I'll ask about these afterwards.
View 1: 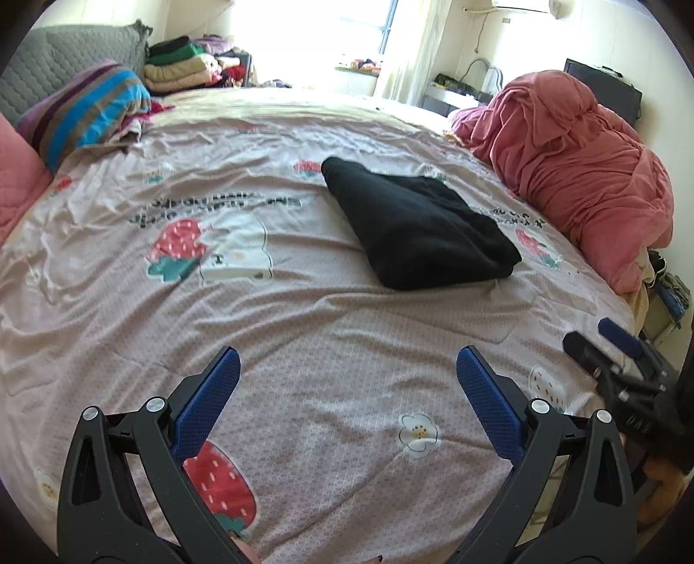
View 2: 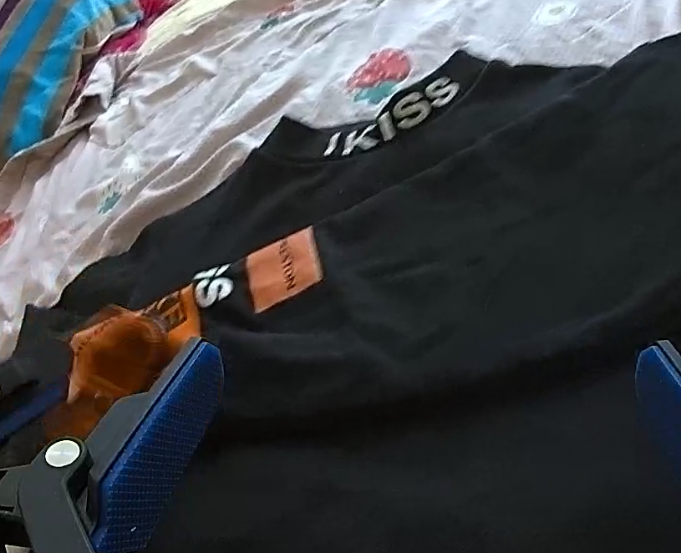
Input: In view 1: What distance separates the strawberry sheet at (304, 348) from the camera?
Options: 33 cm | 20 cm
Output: 20 cm
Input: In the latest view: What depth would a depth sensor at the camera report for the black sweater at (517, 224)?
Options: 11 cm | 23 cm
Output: 23 cm
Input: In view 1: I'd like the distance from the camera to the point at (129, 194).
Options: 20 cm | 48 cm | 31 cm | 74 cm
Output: 31 cm
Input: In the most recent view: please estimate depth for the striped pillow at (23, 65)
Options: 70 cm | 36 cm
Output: 70 cm
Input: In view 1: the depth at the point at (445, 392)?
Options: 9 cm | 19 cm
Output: 19 cm
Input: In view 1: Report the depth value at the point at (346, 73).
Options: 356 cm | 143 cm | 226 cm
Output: 226 cm
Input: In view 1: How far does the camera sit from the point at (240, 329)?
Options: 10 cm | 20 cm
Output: 20 cm
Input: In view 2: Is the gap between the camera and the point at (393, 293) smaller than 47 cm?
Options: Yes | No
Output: Yes
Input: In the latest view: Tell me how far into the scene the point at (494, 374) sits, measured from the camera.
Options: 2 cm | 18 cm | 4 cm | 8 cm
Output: 18 cm
